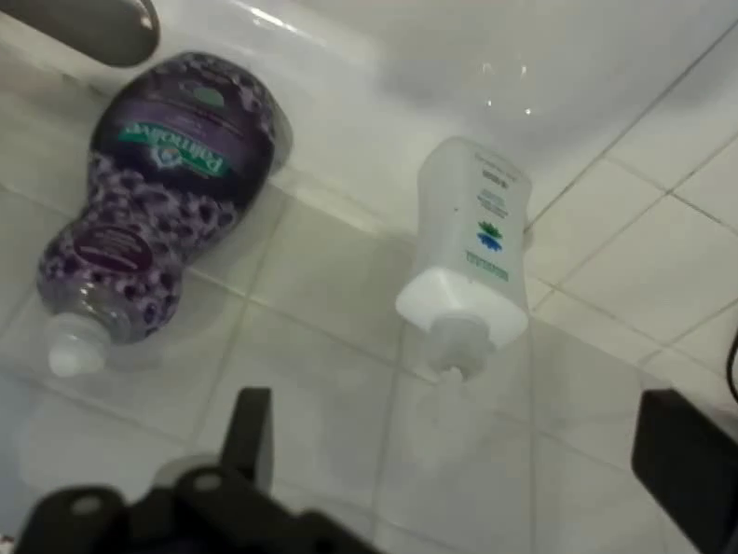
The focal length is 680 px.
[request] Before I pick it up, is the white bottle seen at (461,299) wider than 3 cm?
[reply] Yep.
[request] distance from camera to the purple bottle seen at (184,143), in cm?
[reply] Approximately 36.9 cm.
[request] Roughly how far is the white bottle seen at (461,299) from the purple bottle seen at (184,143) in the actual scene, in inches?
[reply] Approximately 6.8 in.
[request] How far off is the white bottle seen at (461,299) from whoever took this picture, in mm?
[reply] Approximately 368 mm.
